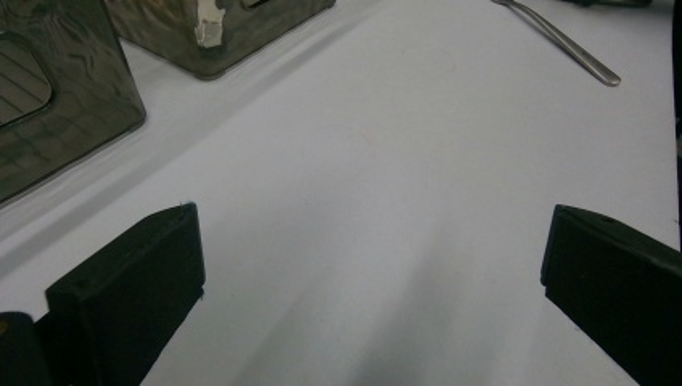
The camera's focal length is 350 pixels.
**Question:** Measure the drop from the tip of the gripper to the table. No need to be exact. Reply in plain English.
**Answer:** To bring its tips level with the table, the hand must descend 0.04 m.

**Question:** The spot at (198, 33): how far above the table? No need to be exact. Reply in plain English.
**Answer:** The spot at (198, 33) is 0.03 m above the table.

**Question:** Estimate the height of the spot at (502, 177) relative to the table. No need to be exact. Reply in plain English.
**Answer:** Measured up from the table, the spot at (502, 177) is at 0.00 m.

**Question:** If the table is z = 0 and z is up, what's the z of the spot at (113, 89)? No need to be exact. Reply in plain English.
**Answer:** Relative to the table, the height of the spot at (113, 89) is 0.03 m.

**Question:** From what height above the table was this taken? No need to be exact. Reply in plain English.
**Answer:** The lens's height over the table is 0.13 m.

